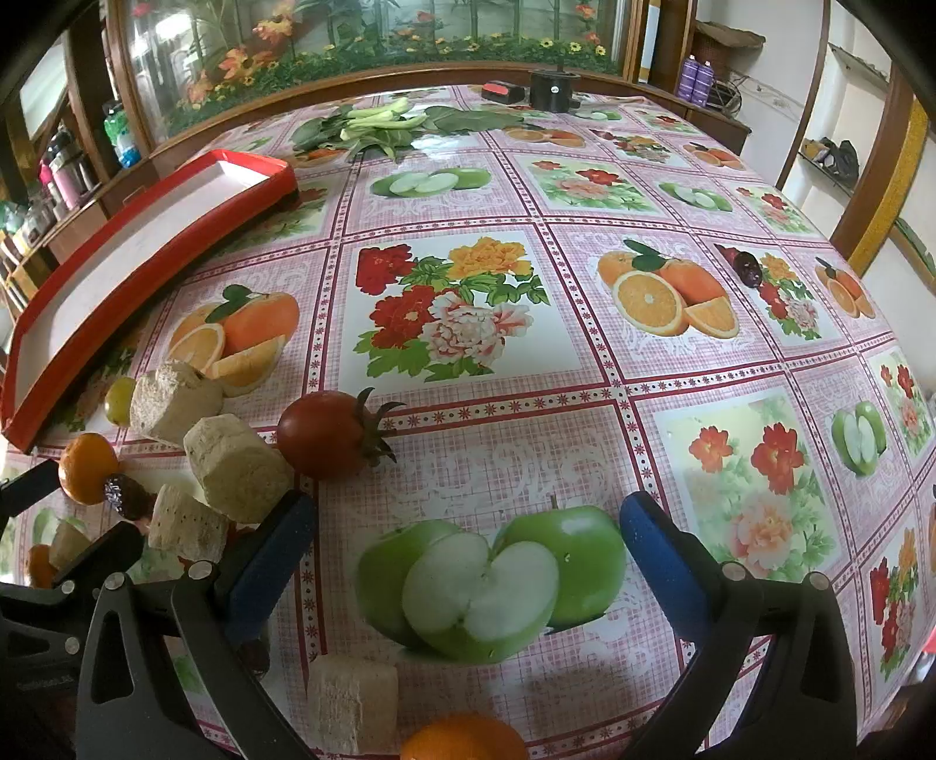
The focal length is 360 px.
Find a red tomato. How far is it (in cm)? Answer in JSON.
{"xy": [328, 433], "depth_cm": 9.9}
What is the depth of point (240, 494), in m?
0.09
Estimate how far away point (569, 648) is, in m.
0.09
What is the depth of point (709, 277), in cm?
17.8
